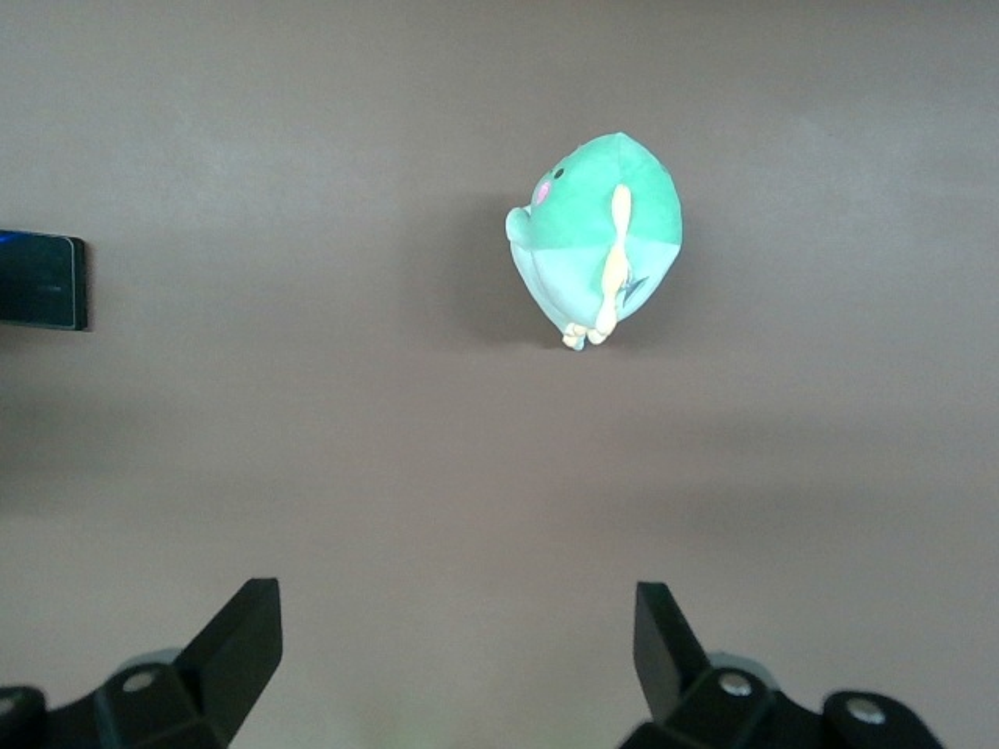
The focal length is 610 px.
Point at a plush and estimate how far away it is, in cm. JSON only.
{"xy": [598, 234], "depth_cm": 37.7}
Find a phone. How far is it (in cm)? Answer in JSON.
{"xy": [42, 266], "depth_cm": 54.0}
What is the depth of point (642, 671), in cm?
13.9
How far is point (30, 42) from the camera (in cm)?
52.2
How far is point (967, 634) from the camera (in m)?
0.627
